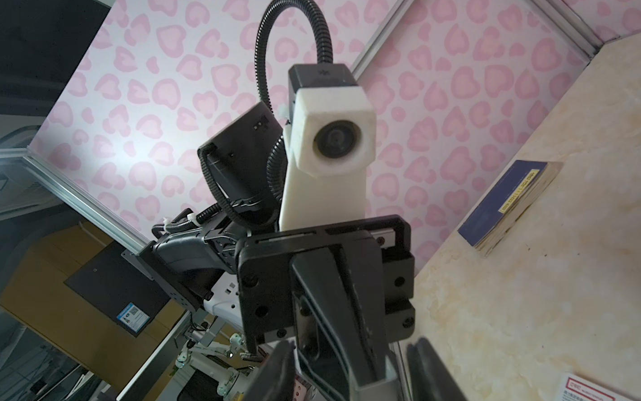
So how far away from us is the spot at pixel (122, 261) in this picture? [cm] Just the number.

94.1

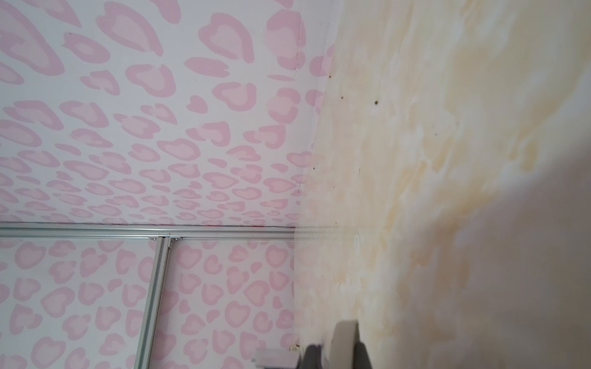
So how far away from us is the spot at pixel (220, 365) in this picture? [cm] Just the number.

77.8

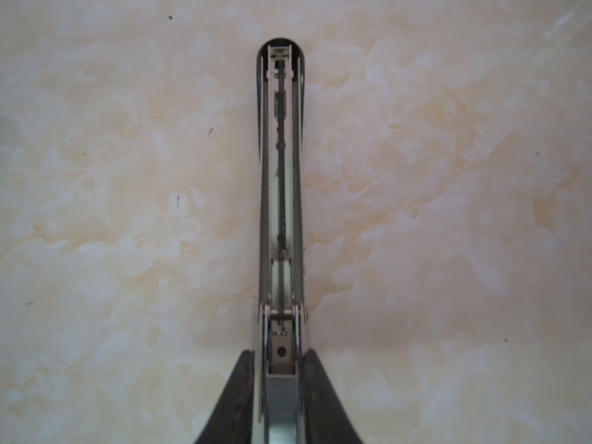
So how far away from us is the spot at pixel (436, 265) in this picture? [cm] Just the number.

15.1

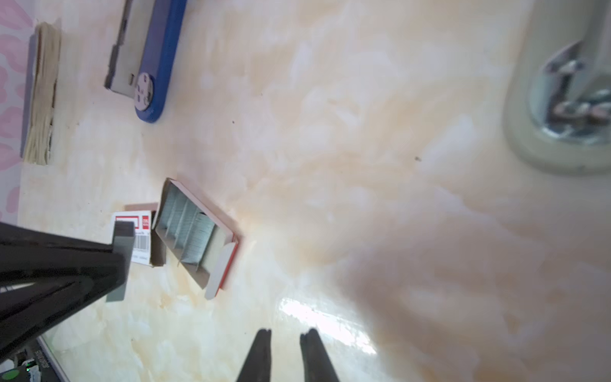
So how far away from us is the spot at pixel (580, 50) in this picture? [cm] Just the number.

8.1

